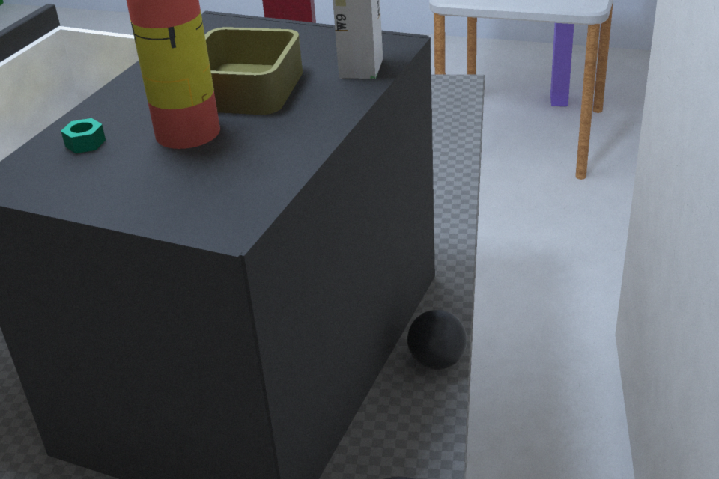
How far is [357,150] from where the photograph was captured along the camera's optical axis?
0.885 m

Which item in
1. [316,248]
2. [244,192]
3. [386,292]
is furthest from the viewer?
[386,292]

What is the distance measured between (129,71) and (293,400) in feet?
1.303

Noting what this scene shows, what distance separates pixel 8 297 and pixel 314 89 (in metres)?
0.348

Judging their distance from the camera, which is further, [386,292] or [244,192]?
[386,292]

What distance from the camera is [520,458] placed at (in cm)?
173.4

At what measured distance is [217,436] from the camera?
33.59 inches

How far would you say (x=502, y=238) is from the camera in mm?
2300

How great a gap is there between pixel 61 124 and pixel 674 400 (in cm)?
91.5

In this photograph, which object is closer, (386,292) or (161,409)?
(161,409)

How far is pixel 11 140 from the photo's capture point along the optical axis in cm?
115.8

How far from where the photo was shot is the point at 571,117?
109.20 inches

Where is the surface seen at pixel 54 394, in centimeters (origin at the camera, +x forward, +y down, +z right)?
(92.4, 15.2, -29.8)

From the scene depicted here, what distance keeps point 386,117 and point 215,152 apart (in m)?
0.187

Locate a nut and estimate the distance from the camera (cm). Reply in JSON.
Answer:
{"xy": [83, 135], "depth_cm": 84.9}

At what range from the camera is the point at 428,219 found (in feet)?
3.719

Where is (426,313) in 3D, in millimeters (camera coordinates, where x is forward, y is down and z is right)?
(1051, 82, 75)

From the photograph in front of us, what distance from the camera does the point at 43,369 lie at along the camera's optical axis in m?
0.906
